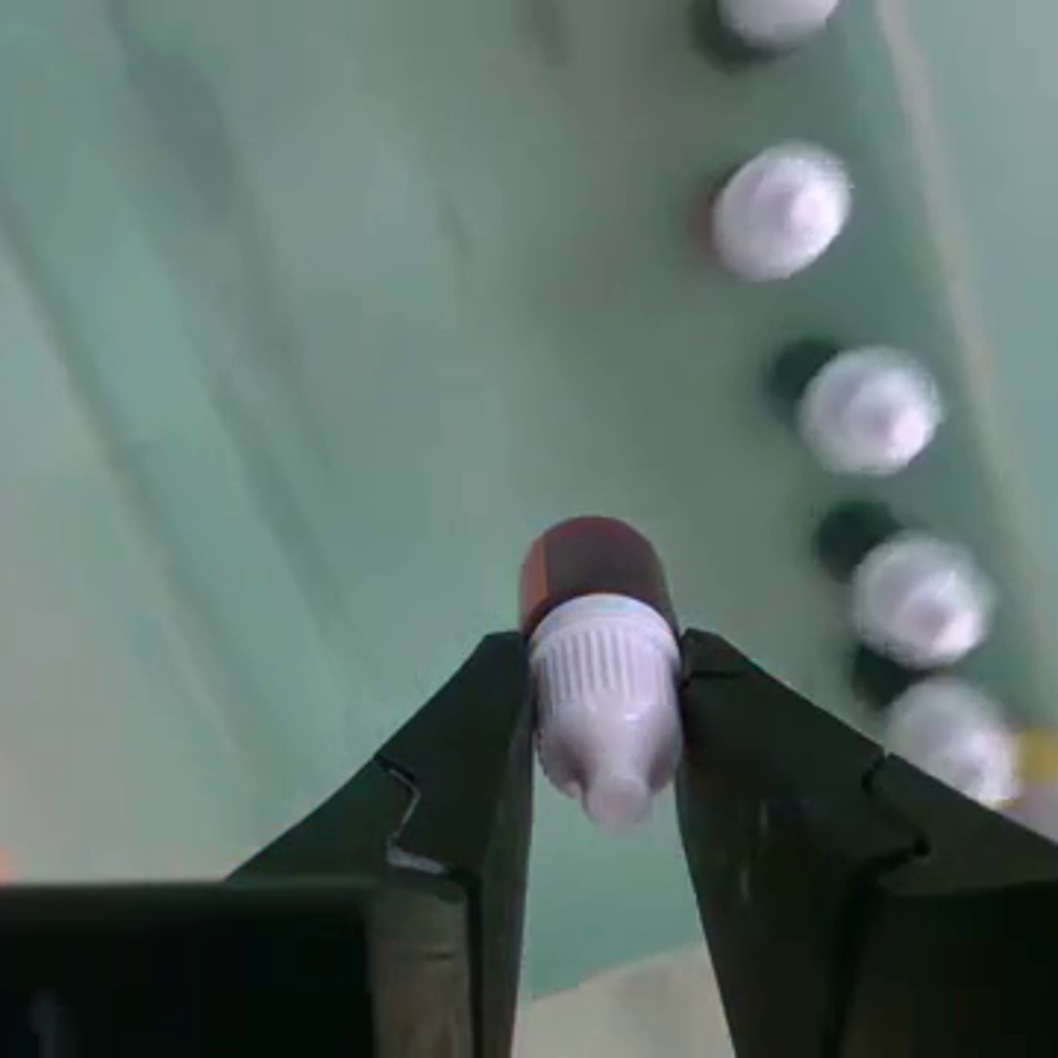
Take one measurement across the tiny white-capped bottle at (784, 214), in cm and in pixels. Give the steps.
Physical span ≈ 1.8 cm
Opposite edges: (739, 168), (822, 252)
Apparent span = √((822 - 739)² + (252 - 168)²) = 118 px
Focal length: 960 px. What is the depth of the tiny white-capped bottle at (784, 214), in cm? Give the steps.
Distance from the camera = focal length × physical span / apparent span = 960 × 1.8 / 118 = 14.6 cm
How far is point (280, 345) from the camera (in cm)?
18.5
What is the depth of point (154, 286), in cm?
18.2
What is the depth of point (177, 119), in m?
0.174
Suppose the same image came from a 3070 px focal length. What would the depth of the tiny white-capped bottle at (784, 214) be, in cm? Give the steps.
Distance from the camera = focal length × physical span / apparent span = 3070 × 1.8 / 118 = 46.8 cm
